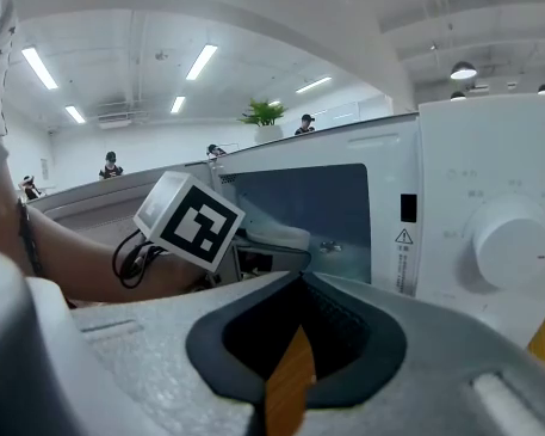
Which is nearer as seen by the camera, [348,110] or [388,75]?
[388,75]

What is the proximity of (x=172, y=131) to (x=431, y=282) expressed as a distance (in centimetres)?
597.1

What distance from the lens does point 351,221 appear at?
0.42 meters

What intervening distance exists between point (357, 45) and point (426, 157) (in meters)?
3.08

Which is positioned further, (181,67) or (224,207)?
(181,67)

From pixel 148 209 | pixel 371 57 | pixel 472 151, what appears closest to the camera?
pixel 472 151

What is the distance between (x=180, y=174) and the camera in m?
0.16

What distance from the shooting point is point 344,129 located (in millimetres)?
125

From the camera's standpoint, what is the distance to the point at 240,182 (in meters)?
0.38

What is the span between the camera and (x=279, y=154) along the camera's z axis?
0.19 m

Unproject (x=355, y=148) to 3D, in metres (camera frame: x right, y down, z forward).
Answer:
(0.065, -0.054, 0.125)

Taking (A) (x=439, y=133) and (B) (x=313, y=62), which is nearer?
(A) (x=439, y=133)

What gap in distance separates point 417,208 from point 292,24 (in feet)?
6.50

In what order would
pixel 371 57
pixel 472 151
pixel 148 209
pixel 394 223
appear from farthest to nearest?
pixel 371 57, pixel 148 209, pixel 394 223, pixel 472 151

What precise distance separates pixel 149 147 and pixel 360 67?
538.4 cm

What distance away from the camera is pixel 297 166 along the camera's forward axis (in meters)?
0.18

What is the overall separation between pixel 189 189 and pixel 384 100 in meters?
5.04

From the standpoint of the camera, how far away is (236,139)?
5325mm

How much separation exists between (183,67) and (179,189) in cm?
456.1

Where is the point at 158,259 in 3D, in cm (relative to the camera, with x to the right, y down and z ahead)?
(-12.6, 4.8, 19.0)

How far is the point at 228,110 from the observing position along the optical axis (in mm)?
4826

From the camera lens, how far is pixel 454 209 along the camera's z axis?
65 millimetres

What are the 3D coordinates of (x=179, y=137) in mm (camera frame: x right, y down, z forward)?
(-2766, -2189, 4741)
